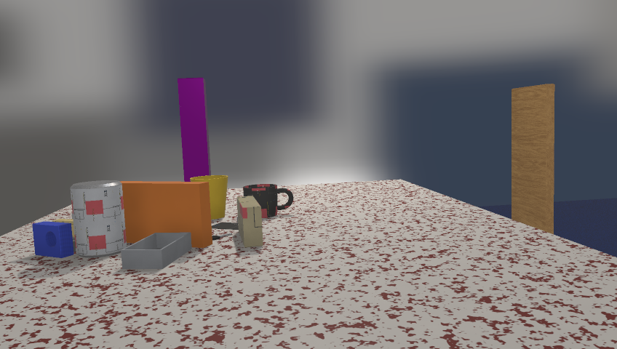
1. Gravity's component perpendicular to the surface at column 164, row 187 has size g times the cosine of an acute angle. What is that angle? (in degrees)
Approximately 90 deg.
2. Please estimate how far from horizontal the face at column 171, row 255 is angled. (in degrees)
Approximately 90 deg.
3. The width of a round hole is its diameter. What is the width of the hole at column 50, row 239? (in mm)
Approximately 25 mm.
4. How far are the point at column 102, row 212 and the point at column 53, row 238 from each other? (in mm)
Approximately 105 mm.
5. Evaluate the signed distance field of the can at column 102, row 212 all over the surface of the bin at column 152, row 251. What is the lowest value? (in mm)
Approximately 46 mm.
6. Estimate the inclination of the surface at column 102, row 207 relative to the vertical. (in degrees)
Approximately 0 deg.
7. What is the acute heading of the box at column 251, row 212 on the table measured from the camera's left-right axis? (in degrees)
Approximately 78 deg.
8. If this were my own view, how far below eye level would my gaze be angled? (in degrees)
Approximately 6 deg.
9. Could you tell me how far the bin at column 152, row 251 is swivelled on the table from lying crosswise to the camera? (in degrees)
Approximately 82 deg.
